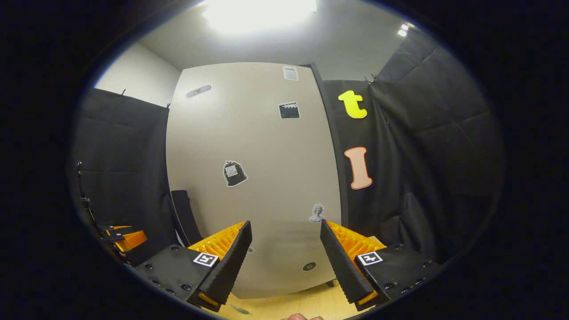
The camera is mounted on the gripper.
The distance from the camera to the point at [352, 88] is 0.951 m.
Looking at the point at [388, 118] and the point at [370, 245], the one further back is the point at [388, 118].
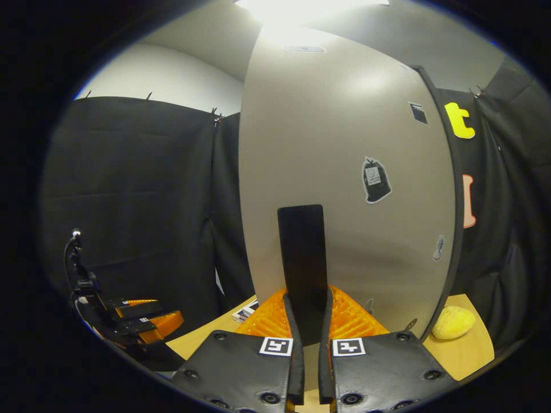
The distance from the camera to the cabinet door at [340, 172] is 0.134 m.
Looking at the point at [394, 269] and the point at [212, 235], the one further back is the point at [212, 235].
